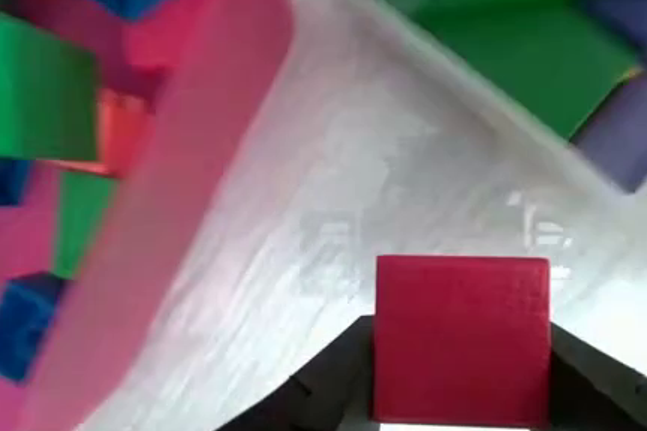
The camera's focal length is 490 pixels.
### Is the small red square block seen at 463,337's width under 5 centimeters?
yes

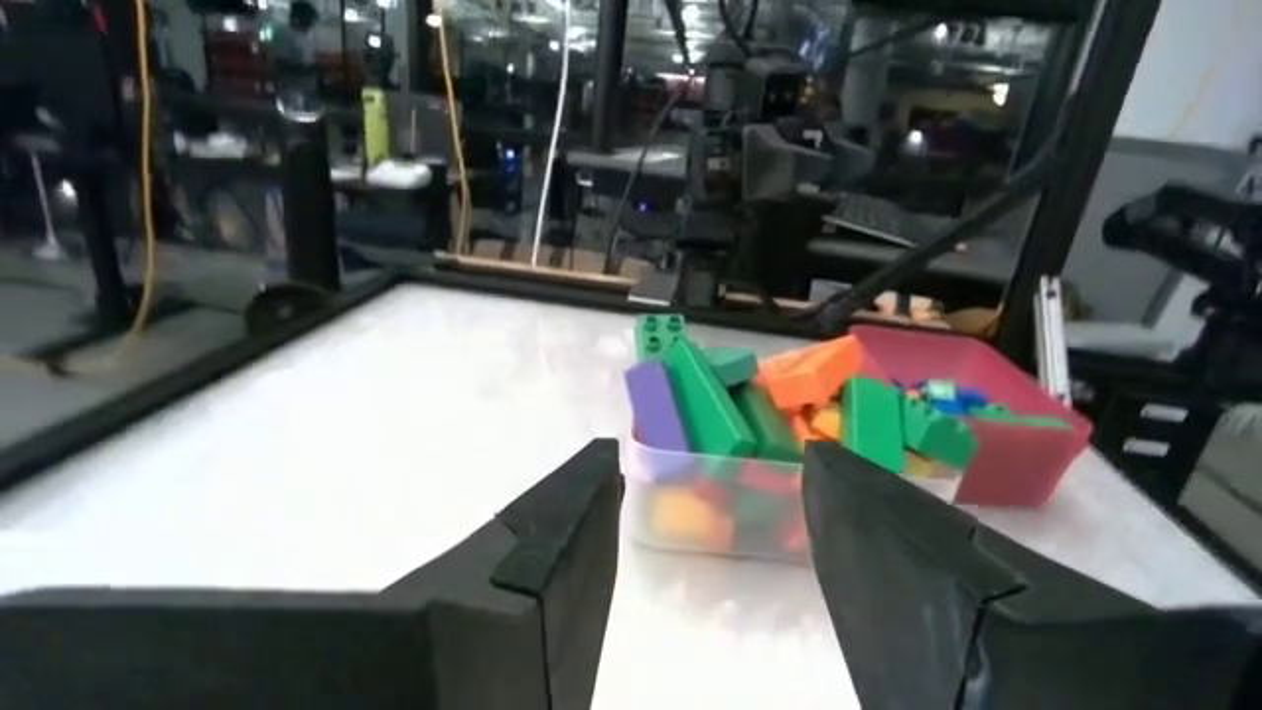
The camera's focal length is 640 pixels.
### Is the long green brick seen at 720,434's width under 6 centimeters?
yes

